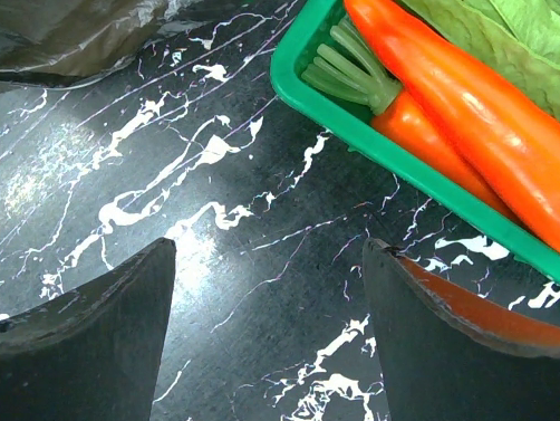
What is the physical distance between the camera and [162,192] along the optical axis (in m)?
0.28

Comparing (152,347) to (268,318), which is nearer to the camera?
(152,347)

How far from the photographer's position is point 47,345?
0.213ft

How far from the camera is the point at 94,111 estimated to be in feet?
0.88

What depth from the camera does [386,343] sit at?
4.79 inches

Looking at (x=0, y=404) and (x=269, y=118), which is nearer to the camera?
(x=0, y=404)

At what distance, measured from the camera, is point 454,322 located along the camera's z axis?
0.08m

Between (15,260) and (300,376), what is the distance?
19.8 centimetres

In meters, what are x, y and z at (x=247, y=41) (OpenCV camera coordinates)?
(-0.021, -0.105, 0.267)

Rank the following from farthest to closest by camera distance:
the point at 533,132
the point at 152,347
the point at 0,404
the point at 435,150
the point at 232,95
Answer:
the point at 232,95
the point at 435,150
the point at 533,132
the point at 152,347
the point at 0,404

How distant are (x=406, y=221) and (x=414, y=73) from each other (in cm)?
10.6

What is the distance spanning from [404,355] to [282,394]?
0.20m

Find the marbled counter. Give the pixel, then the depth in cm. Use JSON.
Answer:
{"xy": [81, 179], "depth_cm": 27.3}

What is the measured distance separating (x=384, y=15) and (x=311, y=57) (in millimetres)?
42

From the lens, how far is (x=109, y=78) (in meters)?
0.27

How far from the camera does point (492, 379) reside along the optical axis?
0.210 feet

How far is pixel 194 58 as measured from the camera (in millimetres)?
268

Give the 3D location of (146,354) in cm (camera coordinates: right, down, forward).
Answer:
(-3.5, 3.7, 11.4)
